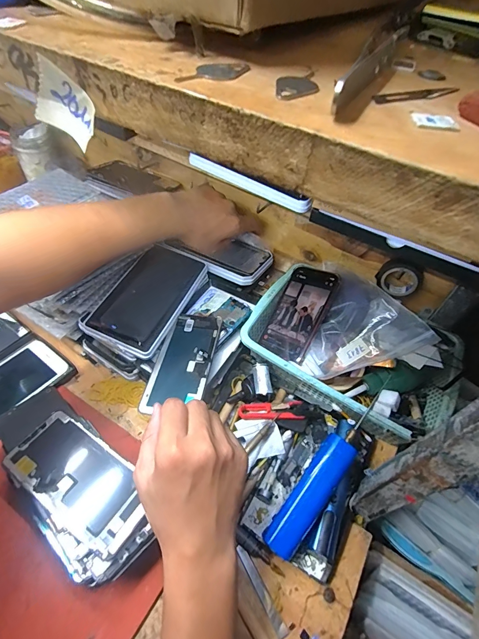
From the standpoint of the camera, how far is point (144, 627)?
12.36 inches

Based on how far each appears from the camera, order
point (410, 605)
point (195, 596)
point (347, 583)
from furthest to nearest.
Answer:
point (410, 605) > point (347, 583) > point (195, 596)

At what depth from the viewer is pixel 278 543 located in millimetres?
340

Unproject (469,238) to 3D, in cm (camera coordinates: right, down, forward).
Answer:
(5.9, -2.1, 8.7)

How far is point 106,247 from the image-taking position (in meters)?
0.369

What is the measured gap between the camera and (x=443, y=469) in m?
0.264

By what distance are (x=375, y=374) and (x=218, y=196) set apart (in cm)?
32.6

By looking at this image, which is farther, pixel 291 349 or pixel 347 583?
pixel 291 349

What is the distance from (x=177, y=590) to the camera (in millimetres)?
251

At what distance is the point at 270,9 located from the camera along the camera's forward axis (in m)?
0.118

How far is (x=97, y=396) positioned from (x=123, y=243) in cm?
21.2

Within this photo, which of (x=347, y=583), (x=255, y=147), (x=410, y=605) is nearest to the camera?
(x=255, y=147)

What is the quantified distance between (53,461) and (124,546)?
0.111 meters

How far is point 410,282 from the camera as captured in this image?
0.462 meters

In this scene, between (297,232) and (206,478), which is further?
(297,232)

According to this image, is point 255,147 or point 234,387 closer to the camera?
point 255,147

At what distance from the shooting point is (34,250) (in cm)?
31.2

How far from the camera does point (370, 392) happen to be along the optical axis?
0.449m

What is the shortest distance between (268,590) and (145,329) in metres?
0.326

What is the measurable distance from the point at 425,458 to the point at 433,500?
0.306 meters

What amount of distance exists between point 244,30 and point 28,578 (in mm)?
451

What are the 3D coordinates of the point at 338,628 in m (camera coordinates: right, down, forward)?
(0.095, 0.298, 0.327)

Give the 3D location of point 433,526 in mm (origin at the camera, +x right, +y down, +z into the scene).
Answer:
(276, 294, 480)
